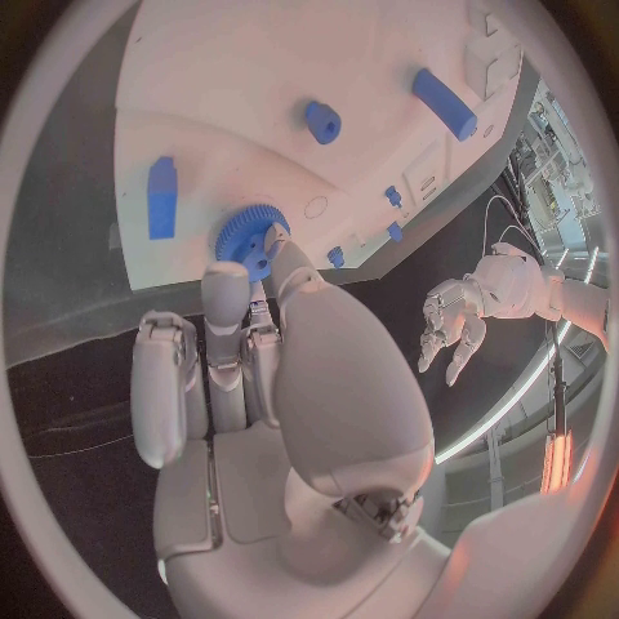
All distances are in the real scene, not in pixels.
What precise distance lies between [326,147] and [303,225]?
0.253ft

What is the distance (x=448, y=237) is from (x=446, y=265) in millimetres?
88

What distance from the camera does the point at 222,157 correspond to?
0.07 m

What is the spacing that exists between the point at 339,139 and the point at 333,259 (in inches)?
6.15

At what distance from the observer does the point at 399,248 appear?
441mm

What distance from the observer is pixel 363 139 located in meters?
0.09

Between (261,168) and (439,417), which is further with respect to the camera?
(439,417)

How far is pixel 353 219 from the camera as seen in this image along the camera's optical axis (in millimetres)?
195

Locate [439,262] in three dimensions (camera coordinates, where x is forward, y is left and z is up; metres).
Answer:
(0.579, -0.551, 0.153)

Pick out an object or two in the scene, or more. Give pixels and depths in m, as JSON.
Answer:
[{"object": "gear", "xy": [246, 235], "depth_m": 0.112}]

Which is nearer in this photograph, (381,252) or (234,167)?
(234,167)

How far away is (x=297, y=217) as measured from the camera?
144 millimetres

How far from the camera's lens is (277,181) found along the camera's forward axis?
0.10 m

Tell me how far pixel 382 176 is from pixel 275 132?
12.7cm

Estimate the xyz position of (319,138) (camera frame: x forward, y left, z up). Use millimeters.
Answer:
(61, -6, 58)

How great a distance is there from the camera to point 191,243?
105 mm

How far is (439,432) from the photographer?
82.4 centimetres

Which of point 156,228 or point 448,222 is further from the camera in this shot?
point 448,222
